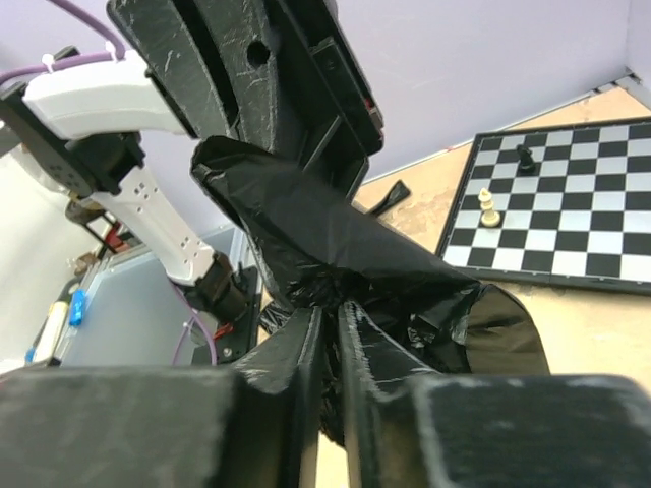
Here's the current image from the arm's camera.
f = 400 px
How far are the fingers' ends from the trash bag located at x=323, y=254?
Approx. 3 cm
